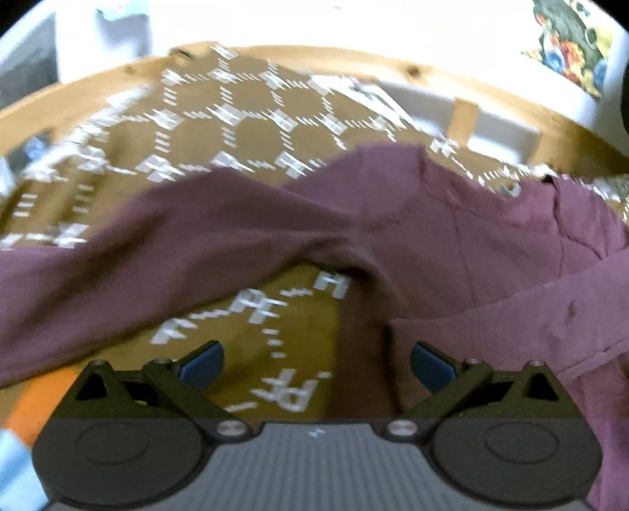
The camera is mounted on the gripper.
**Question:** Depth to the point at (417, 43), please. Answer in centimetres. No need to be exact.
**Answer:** 40 centimetres.

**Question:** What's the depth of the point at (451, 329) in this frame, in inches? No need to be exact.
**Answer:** 8 inches.

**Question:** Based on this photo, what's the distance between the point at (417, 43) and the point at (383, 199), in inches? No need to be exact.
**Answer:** 15 inches.

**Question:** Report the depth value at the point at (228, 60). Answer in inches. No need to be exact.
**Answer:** 12 inches.

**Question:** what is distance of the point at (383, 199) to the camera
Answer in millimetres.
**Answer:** 285 millimetres.

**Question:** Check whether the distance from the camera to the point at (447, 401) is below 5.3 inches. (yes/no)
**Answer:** Yes.

